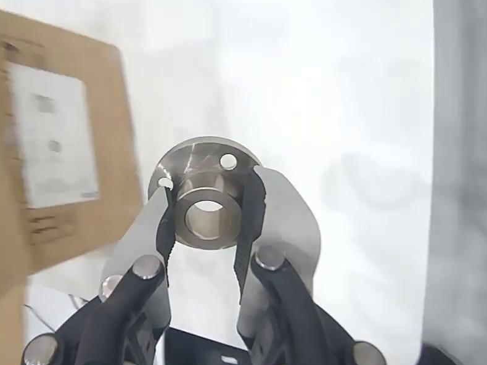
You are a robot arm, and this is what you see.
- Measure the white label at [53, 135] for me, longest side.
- 13.0 cm.
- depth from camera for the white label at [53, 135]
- 28.3 cm.
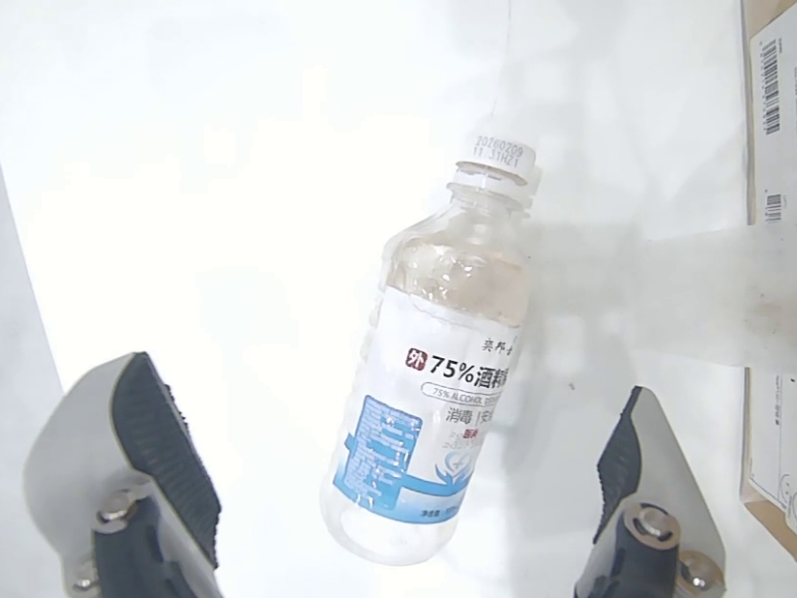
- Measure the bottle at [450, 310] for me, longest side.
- 17.4 cm.
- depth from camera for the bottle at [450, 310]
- 16.6 cm.
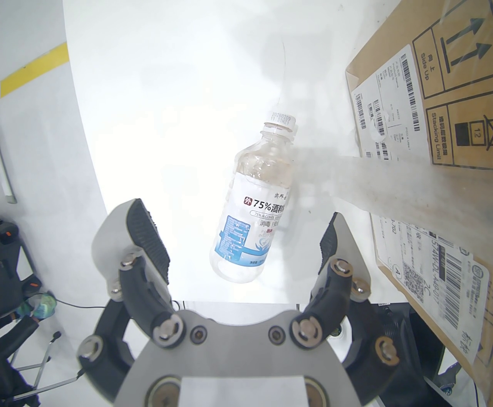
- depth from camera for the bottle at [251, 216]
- 17.7 cm.
